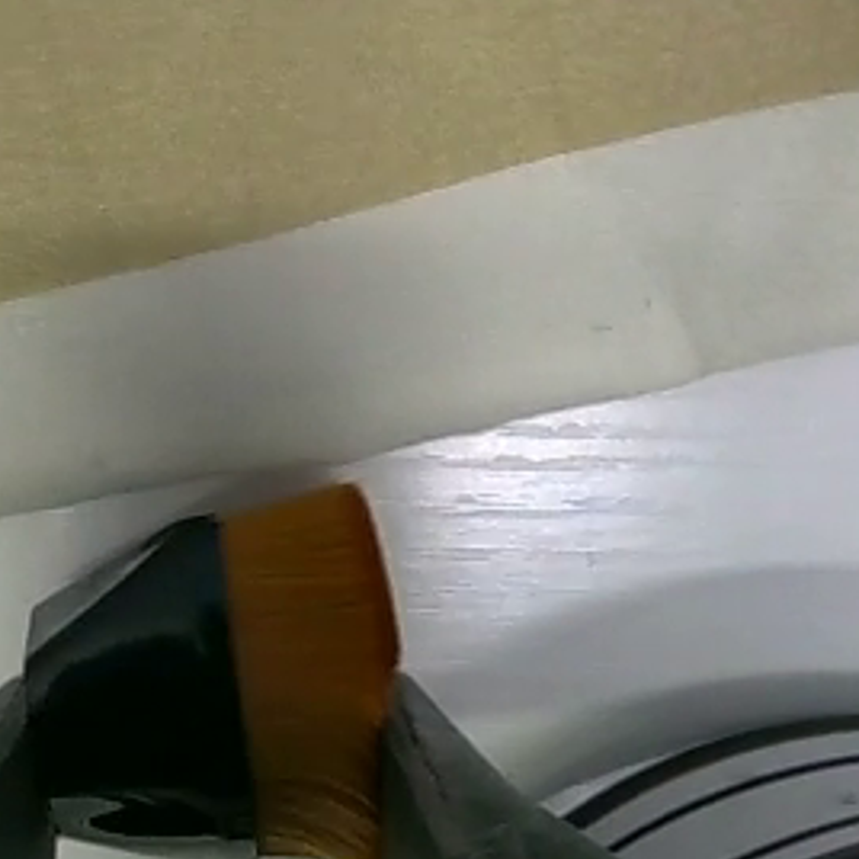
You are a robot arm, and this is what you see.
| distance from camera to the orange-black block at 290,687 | 12.7 centimeters |
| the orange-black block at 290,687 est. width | 3.6 centimeters |
